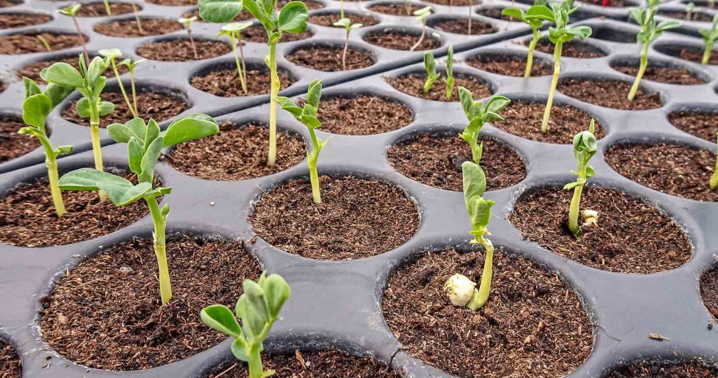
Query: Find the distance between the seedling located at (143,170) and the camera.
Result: Somewhere near 162 mm.
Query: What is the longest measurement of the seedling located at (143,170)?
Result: around 43 mm
